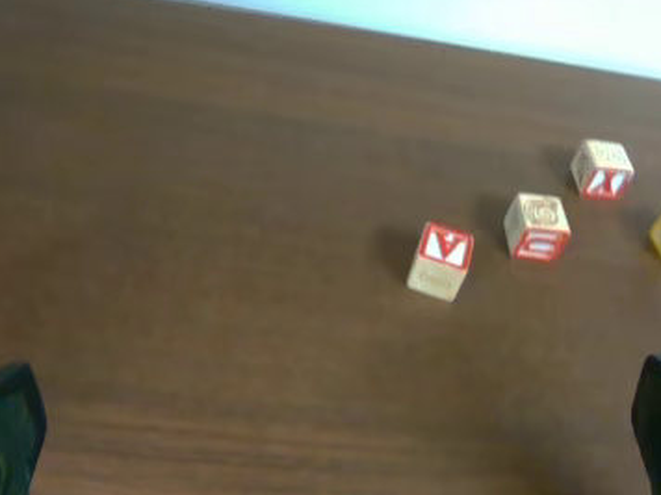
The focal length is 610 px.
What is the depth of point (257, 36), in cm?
55.5
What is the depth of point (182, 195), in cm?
40.1
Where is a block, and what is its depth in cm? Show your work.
Position in the image: (533, 223)
Endpoints: (536, 195), (536, 260)
Size in pixels = 260 - 195 = 65 px
Physical size ≈ 4.3 cm
Distance = focal length · physical size / size in pixels = 610 · 4.3 / 65 = 40.4 cm
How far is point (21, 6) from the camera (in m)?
0.53
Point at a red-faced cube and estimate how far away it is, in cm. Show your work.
Position in the image: (604, 171)
Endpoints: (572, 169), (632, 169)
Size in pixels = 632 - 572 = 60 px
Physical size ≈ 4.2 cm
Distance = focal length · physical size / size in pixels = 610 · 4.2 / 60 = 42.7 cm
